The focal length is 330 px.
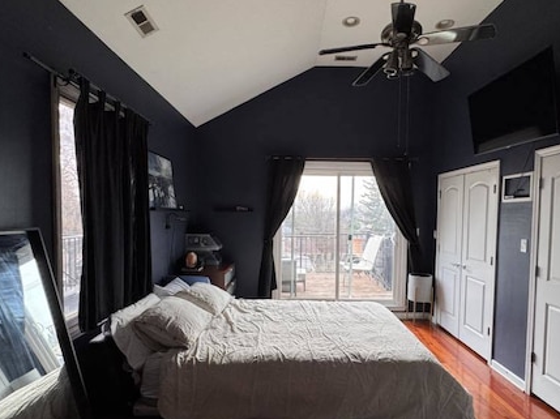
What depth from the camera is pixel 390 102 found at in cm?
448

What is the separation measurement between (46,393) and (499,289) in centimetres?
348

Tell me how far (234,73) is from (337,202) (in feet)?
6.85

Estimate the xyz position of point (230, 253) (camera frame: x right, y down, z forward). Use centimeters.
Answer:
(-65, 62, 456)

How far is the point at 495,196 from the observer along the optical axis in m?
3.11

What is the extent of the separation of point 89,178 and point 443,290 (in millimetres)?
3955

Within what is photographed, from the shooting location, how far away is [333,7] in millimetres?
3158

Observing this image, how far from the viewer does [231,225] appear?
15.0 feet

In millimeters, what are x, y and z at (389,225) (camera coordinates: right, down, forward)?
(1540, 228, 4573)

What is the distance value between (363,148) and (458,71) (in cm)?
137

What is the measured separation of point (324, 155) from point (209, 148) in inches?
60.4

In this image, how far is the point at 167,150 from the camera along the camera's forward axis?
11.5ft

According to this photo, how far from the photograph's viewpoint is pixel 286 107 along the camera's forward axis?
14.9 feet

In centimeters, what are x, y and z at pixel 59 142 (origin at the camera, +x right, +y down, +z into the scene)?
(-114, -34, 183)

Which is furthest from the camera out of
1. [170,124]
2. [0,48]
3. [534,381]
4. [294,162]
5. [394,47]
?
[294,162]

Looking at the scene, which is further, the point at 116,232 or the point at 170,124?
the point at 170,124

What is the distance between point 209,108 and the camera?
162 inches

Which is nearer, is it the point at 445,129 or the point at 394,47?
the point at 394,47

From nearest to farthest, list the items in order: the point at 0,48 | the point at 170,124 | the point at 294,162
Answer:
the point at 0,48, the point at 170,124, the point at 294,162

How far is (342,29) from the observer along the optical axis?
3.52 meters

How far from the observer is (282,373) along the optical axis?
1.74 m

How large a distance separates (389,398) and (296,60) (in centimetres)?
362
